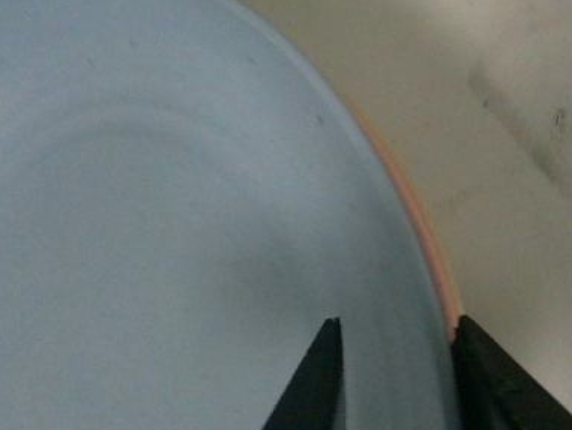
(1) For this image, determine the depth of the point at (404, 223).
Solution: 118 millimeters
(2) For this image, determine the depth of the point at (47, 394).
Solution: 170 millimeters
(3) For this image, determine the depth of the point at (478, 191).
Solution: 151 millimeters
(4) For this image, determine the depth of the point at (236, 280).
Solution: 147 millimeters
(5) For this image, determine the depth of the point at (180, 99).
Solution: 151 millimeters
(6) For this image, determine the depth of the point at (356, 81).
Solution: 170 millimeters
